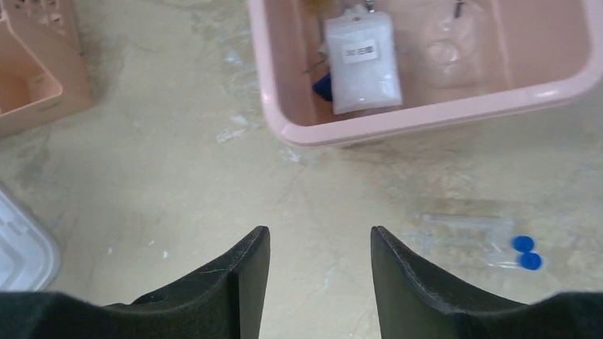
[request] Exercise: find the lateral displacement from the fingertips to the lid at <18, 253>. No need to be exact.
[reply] left: 36 centimeters
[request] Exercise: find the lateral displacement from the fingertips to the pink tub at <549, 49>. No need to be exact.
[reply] right: 16 centimeters
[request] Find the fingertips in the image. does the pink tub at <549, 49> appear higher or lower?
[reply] higher
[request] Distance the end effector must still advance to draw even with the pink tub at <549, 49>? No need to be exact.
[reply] 15 centimeters
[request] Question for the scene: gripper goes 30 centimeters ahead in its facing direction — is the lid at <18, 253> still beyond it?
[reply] no
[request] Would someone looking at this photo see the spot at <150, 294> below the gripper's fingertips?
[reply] yes
